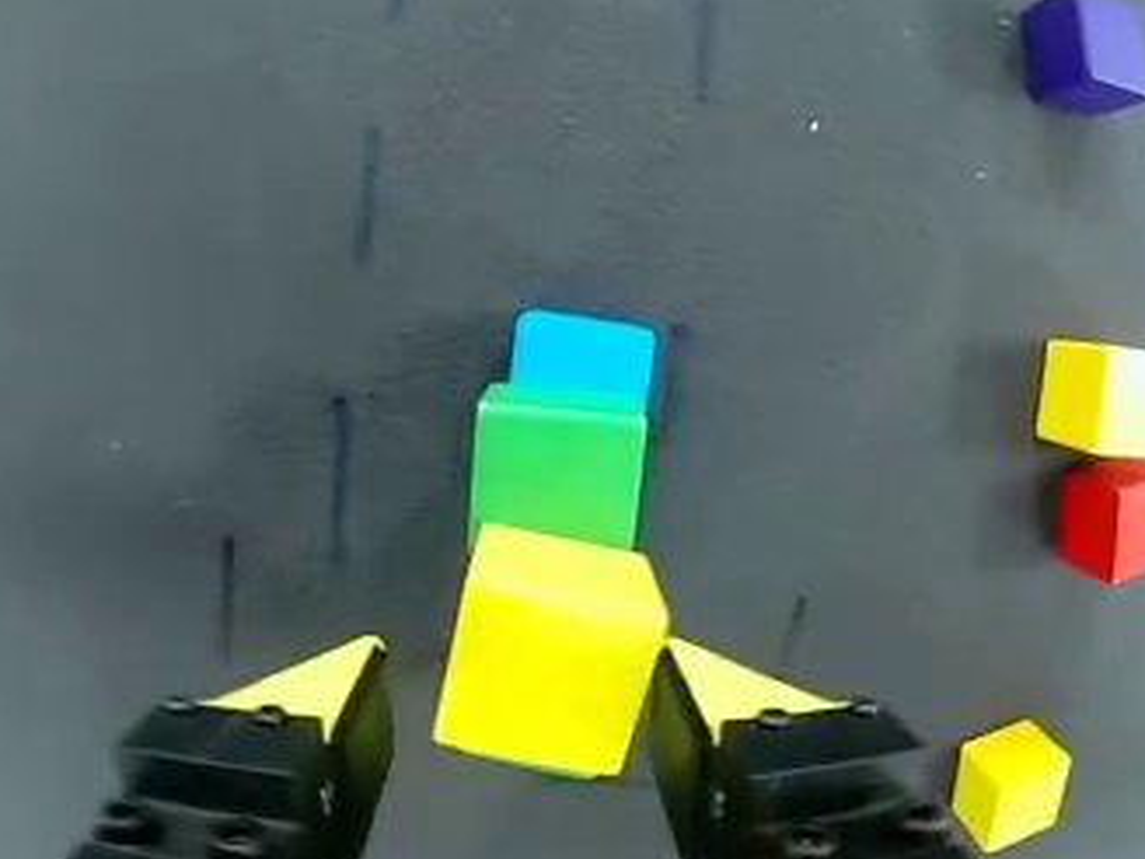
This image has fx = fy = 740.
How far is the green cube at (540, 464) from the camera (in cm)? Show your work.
True size ≈ 3.0 cm
Endpoints: (476, 463), (644, 468)
Size in pixels = √((644 − 476)² + (468 − 463)²) = 168 px
Distance from the camera = focal length × true size ÷ size in pixels = 740 × 3.0 ÷ 168 = 13.2 cm
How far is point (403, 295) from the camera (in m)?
0.188
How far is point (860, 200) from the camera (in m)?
0.180
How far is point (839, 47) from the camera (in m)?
0.176
